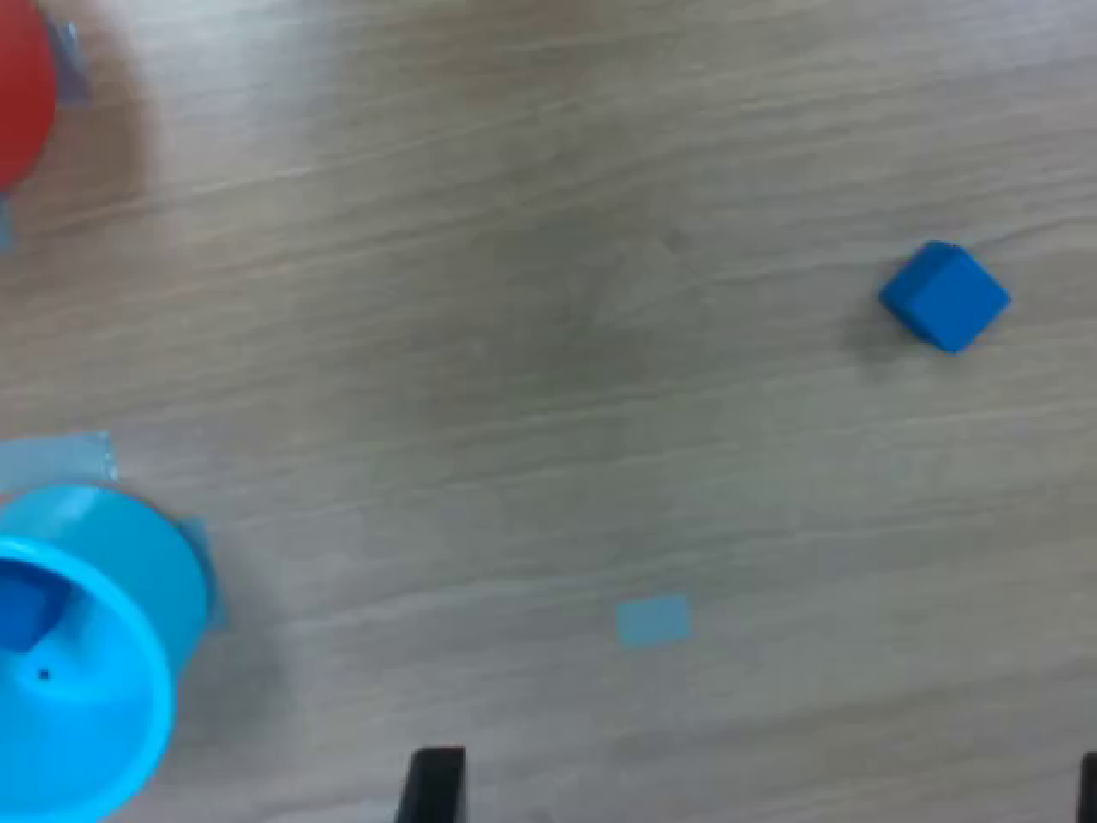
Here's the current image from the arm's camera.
With y measured downward from the top of the image, whose center has the lower y number, the blue cube located at (947, 299) or the light blue cup?
the blue cube

Listing them left to right as the camera sees them, which should I name first, the light blue cup or the blue cube located at (947, 299)?
the light blue cup

If the light blue cup is pushed straight away from the blue cube located at (947, 299), which way does the light blue cup slide in the image, left or right?
left

